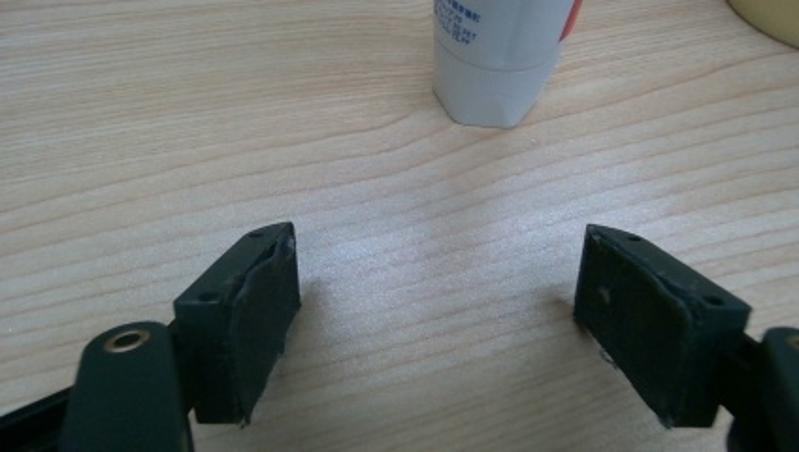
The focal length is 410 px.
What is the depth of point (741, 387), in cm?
6.0
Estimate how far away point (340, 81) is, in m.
0.143
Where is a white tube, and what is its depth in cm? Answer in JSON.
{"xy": [500, 36], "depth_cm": 10.2}
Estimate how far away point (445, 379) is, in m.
0.098
